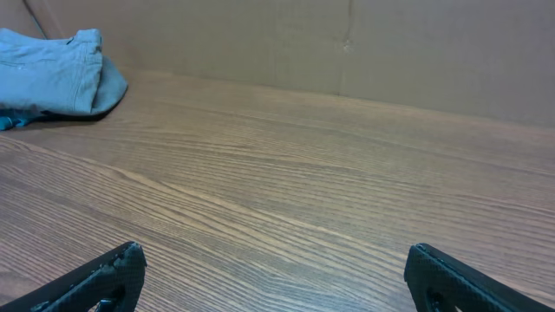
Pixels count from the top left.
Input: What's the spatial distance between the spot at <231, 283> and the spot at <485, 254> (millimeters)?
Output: 259
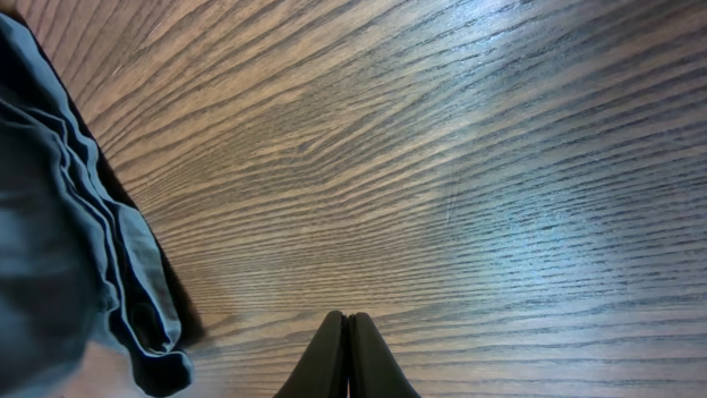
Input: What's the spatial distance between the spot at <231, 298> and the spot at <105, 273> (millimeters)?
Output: 125
